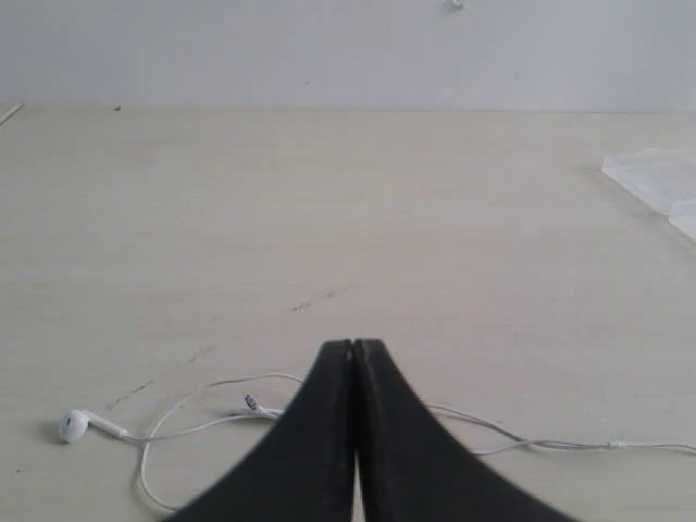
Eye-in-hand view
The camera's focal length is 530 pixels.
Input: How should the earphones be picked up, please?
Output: Gently, without tugging or snagging the cord
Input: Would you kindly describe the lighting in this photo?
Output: Soft and fairly even
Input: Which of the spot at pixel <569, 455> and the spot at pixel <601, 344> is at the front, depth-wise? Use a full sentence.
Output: Between the spot at pixel <601, 344> and the spot at pixel <569, 455>, the nearer to the camera turns out to be the spot at pixel <569, 455>.
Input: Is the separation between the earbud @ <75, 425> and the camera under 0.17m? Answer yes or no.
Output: no
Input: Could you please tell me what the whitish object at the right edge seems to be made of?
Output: It seems to be made of translucent plastic.
